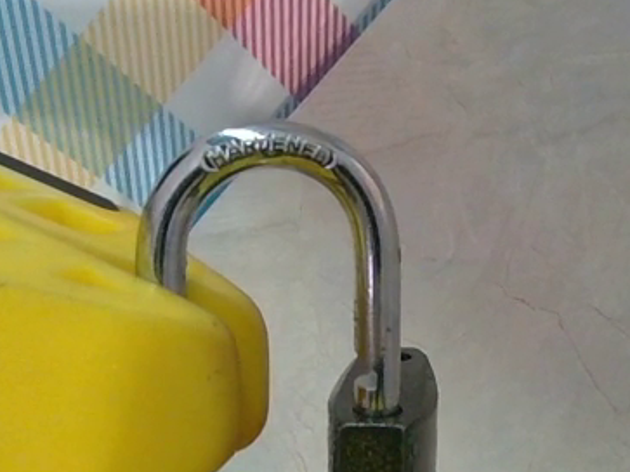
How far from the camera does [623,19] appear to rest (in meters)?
0.396

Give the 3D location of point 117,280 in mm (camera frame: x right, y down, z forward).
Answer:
(-19, 4, 67)

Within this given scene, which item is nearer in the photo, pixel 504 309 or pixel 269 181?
pixel 504 309

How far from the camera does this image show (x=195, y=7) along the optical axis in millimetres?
606

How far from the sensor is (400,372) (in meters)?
0.082

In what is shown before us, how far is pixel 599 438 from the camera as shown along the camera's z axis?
10.43 inches

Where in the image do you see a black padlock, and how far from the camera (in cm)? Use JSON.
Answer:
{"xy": [377, 455], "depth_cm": 7.0}

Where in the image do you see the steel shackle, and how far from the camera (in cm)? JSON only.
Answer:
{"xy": [273, 150], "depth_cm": 7.3}

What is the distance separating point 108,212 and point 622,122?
32.7 centimetres

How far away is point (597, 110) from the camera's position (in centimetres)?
36.9

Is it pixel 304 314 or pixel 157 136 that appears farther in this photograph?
pixel 157 136

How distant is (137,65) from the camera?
0.607m

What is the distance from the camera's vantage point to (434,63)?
0.507m

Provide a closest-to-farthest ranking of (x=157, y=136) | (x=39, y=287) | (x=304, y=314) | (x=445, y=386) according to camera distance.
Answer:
(x=39, y=287) < (x=445, y=386) < (x=304, y=314) < (x=157, y=136)

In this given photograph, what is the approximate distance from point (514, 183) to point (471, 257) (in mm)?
51

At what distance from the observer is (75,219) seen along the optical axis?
0.285ft

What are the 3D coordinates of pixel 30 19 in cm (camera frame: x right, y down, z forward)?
(-22.1, -16.8, 56.4)

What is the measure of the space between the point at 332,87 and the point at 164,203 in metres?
0.538

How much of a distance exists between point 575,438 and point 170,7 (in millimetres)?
484
